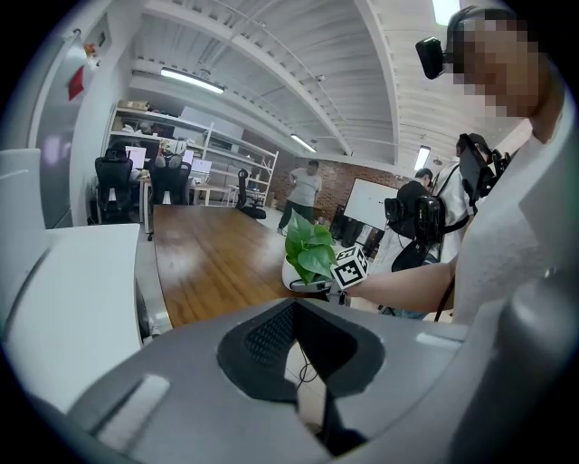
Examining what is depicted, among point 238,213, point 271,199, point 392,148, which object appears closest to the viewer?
point 238,213

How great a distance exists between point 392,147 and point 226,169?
4.753 m

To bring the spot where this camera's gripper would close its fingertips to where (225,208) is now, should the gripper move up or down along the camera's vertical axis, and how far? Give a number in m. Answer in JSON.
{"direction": "up", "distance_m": 0.225}

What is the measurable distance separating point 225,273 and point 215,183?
14.967ft

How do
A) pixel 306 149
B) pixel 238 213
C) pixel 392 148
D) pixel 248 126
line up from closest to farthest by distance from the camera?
pixel 238 213 < pixel 392 148 < pixel 248 126 < pixel 306 149

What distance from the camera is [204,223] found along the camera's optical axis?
0.617 m

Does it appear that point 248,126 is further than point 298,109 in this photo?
Yes

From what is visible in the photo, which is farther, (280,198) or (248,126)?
(280,198)

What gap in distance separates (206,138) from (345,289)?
3.324 metres

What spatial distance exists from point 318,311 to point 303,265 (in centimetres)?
18.9

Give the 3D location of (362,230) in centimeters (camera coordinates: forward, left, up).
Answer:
(348.7, -188.9, 0.9)

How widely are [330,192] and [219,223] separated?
4.189m

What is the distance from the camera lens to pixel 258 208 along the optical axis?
2.500m

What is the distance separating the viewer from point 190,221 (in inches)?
22.85

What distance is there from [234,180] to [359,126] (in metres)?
3.996

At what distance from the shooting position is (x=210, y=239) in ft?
1.607

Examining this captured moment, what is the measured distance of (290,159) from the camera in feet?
15.950

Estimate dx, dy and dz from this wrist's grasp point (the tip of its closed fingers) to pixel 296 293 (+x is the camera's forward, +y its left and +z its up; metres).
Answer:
(0.260, -0.003, -0.123)

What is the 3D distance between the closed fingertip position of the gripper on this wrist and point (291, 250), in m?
0.227

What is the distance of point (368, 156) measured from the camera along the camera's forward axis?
3.590 metres

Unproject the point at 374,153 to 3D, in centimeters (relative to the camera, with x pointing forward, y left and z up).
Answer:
(334.2, -240.1, 225.8)

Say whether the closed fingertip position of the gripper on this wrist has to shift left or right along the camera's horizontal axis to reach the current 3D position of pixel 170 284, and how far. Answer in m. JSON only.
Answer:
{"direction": "left", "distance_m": 0.285}

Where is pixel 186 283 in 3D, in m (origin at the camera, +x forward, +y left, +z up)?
(0.263, 0.247, -0.122)

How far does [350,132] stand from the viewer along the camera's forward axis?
2811 millimetres

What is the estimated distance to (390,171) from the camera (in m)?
3.168

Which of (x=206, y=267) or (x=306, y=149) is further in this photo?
(x=306, y=149)

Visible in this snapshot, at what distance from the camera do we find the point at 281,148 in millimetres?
4457
